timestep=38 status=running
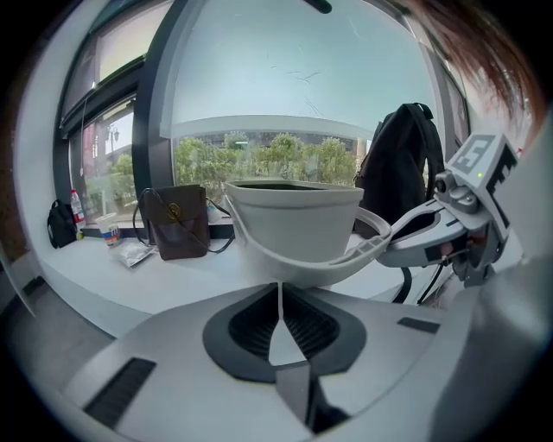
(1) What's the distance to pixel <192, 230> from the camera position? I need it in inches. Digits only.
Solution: 11.8
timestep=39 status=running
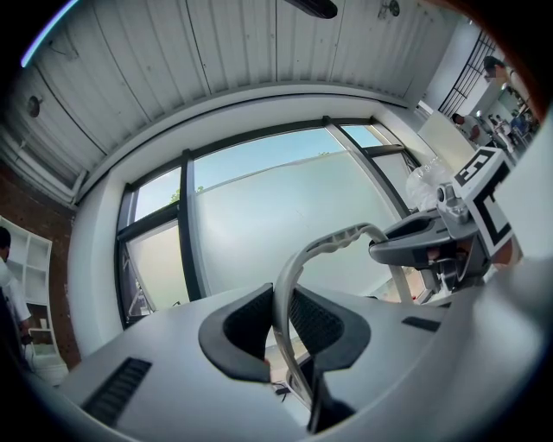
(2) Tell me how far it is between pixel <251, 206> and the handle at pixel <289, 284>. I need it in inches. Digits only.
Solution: 35.8
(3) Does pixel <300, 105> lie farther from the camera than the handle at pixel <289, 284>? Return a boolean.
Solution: True
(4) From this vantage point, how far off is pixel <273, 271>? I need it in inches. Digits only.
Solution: 31.4
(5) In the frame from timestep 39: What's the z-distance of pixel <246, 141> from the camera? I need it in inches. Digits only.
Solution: 48.3
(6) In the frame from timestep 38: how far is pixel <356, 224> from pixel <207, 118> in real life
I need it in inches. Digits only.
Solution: 25.3
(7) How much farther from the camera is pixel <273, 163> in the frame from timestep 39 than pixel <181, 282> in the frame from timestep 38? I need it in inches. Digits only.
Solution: 35.3
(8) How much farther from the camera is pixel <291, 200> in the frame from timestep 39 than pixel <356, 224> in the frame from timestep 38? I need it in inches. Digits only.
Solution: 21.0
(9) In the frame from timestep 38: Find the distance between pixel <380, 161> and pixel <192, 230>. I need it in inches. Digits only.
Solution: 21.6
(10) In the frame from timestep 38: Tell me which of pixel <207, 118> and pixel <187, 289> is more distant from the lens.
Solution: pixel <207, 118>
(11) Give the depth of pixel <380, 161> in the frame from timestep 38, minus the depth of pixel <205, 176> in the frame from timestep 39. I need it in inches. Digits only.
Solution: -31.4
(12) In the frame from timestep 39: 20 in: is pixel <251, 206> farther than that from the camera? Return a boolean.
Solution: True
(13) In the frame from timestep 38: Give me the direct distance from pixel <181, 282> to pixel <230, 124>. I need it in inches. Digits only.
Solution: 18.5
